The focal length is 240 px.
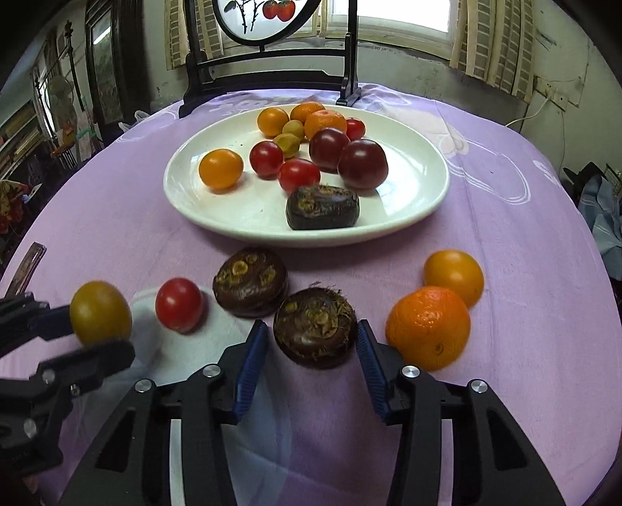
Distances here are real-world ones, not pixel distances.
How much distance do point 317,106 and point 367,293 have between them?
226mm

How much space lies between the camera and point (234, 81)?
37.3 centimetres

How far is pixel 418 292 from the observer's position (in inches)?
4.15

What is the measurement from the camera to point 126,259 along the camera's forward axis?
6.19 inches

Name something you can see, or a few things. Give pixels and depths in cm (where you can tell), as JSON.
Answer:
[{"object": "dark water chestnut", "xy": [315, 327]}, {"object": "red tomato", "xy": [179, 304], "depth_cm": 11.1}, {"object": "orange tomato", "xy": [454, 274], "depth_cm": 11.4}, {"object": "white plate", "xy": [420, 187], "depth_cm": 18.0}, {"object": "dark wooden screen stand", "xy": [272, 84], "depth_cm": 36.3}]

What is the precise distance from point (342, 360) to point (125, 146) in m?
0.488

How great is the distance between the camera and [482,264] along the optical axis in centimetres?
14.8

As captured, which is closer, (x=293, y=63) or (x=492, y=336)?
(x=492, y=336)

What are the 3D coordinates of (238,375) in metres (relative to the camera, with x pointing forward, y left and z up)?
(0.076, 0.026, -0.039)

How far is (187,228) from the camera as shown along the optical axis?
173 millimetres

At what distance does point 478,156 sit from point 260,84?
0.410m

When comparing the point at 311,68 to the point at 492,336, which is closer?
the point at 492,336

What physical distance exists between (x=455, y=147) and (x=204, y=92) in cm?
51.9

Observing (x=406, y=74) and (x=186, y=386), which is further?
(x=406, y=74)

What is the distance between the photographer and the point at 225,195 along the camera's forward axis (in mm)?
185

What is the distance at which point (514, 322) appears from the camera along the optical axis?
11.8 cm

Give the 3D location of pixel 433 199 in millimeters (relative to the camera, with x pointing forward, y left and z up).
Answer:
(143, -82, 44)

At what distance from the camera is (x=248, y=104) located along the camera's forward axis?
0.354 metres
